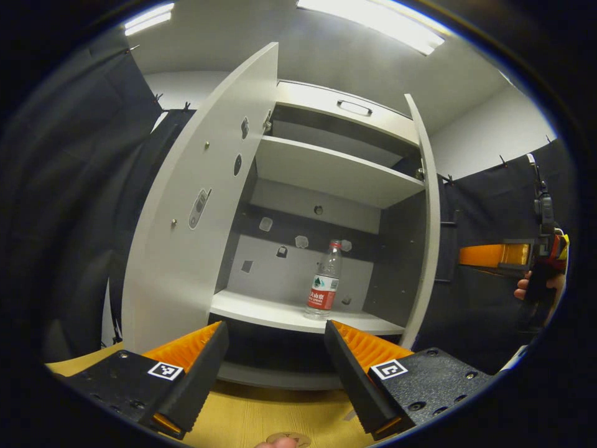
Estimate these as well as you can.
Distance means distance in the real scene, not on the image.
* **line length the spot at pixel <266, 351> to the spot at pixel <268, 174>:** 66.7 cm
* **the spot at pixel <266, 351> camera depth:** 50.9 cm
* **the spot at pixel <268, 174> camera range:** 64.7 cm
